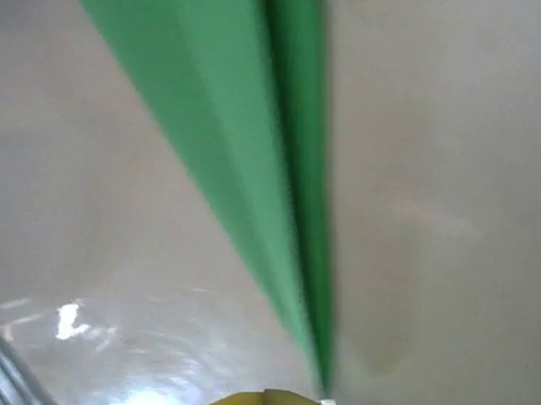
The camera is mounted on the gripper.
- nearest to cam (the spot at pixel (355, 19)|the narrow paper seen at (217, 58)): The spot at pixel (355, 19).
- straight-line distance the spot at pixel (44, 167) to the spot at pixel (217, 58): 10 centimetres.
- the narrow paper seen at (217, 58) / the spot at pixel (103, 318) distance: 10 centimetres.
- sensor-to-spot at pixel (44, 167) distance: 18 centimetres.
